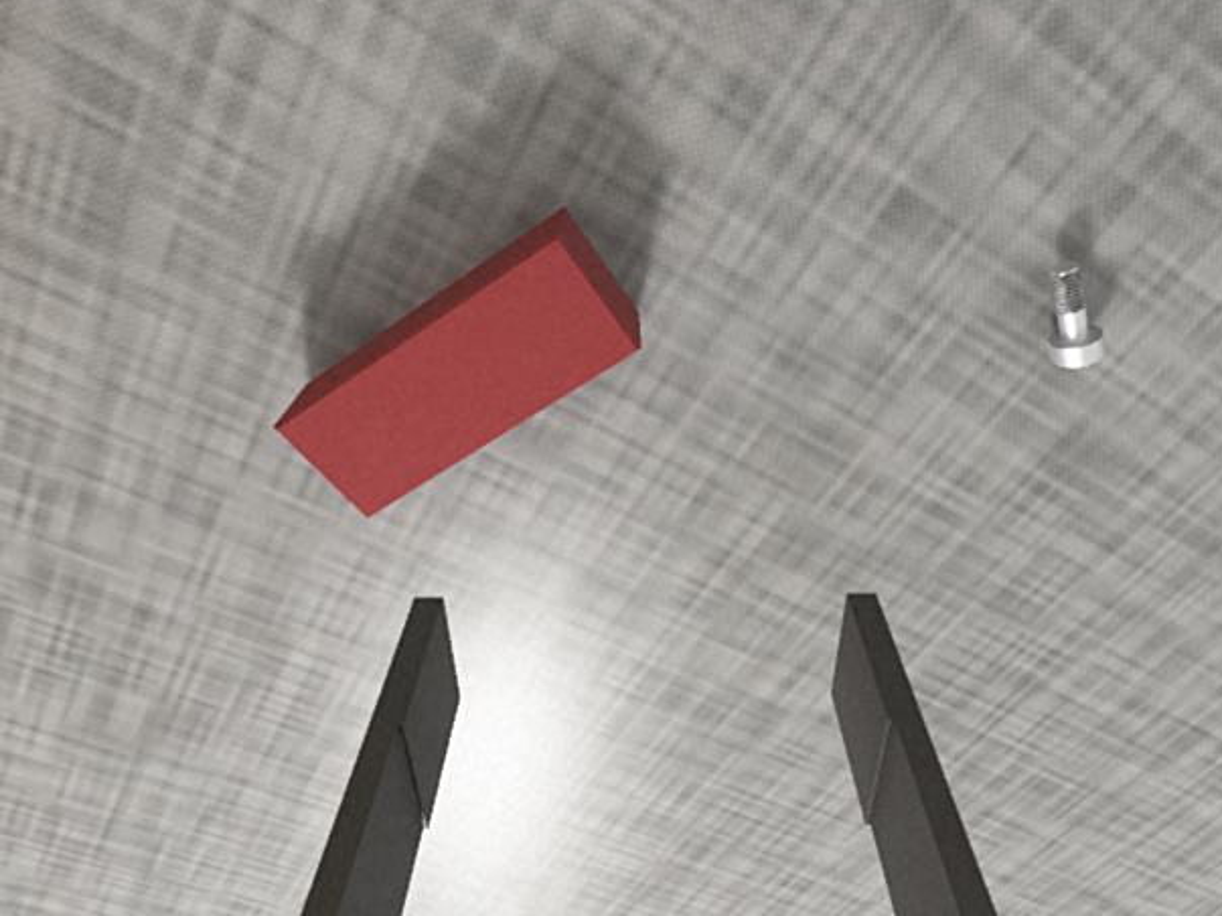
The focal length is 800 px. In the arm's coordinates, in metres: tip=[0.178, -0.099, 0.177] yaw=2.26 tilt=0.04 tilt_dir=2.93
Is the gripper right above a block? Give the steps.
Block: pixel (465, 367)
Going straight down, the gripper lands at: (631, 348)
Error right in the picture ≈ -0.045 m
Error up in the picture ≈ 0.008 m (measured in the arm's xy plane; from this camera angle, the point appears below the landing spot)
Picture right, in the arm's axes = (cos(yaw), sin(yaw)) = (cos(2.26), sin(2.26)) = (-0.636, 0.772)
Picture up, in the arm's axes = (-sin(yaw), cos(yaw)) = (-0.772, -0.636)
Move = error right · picture right + error up · picture up = -0.045 · (-0.636, 0.772) + 0.008 · (-0.772, -0.636) = (0.022, -0.040) m
Target = tip + move = (0.178, -0.099) + (0.022, -0.040) = (0.200, -0.139) m
Length of the move = √(0.022² + (-0.040)²) = 0.046 m
Lined up (within 0.02 m)? 0.046 ≥ 0.02, so no
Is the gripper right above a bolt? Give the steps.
Bolt: pixel (1071, 321)
Going straight down, the gripper lands at: (631, 348)
Error right in the picture ≈ 0.131 m
Error up in the picture ≈ 0.011 m
Picture right, in the arm's axes = (cos(yaw), sin(yaw)) = (cos(2.26), sin(2.26)) = (-0.636, 0.772)
Picture up, in the arm's axes = (-sin(yaw), cos(yaw)) = (-0.772, -0.636)
Move = error right · picture right + error up · picture up = 0.131 · (-0.636, 0.772) + 0.011 · (-0.772, -0.636) = (-0.092, 0.094) m
Target = tip + move = (0.178, -0.099) + (-0.092, 0.094) = (0.086, -0.005) m
Length of the move = √((-0.092)² + 0.094²) = 0.132 m
Lined up (within 0.02 m)? 0.132 ≥ 0.02, so no
